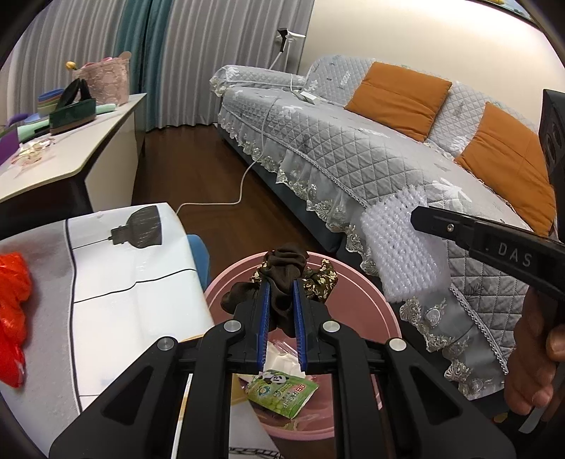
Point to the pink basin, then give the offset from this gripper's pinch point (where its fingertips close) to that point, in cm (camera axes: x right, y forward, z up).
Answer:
(364, 311), offset (12.1, 16.2, -8.6)

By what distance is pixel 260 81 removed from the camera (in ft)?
4.353

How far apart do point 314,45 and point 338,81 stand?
79.4 centimetres

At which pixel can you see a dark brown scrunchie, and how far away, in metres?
(285,268), 0.128 metres

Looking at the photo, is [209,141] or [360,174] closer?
[360,174]

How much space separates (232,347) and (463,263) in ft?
1.374

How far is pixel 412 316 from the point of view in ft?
1.249

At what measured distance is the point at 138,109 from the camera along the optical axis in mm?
625

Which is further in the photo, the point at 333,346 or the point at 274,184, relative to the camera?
the point at 274,184

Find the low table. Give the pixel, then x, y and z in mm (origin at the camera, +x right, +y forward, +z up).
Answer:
(117,282), at (-162, 163, -52)

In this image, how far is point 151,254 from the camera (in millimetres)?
193

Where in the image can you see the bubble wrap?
(399, 247)

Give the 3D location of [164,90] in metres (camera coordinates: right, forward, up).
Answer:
(-1.041, 1.406, 1.231)

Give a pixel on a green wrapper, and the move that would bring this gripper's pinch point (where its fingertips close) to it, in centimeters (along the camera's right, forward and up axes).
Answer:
(283, 388), offset (0.1, 18.7, -25.3)

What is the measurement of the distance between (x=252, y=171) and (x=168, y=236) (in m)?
0.985

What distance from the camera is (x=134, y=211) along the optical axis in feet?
0.683

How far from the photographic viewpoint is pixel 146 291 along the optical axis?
0.164 metres

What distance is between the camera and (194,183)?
95.5 centimetres

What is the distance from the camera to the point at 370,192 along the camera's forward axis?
0.466 metres

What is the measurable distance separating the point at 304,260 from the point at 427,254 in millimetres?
95

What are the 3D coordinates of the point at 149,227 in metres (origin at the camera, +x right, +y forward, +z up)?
(-0.146, 0.208, 0.003)

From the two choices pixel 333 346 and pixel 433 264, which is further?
pixel 433 264
